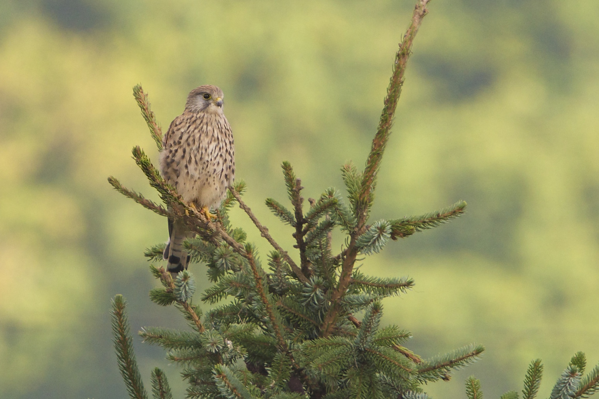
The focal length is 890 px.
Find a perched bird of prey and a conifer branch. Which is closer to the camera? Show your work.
Perched bird of prey: pixel (197, 163), depth ≈ 169.4 cm
Conifer branch: pixel (299, 214), depth ≈ 116.8 cm
Depths: 116.8 < 169.4
Closer to the camera: conifer branch
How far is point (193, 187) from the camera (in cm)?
169.7
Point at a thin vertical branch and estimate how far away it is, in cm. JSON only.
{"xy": [148, 115], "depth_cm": 140.9}
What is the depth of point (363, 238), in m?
1.078
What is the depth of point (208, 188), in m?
1.707
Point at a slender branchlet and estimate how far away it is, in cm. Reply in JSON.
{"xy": [268, 236], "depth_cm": 121.7}
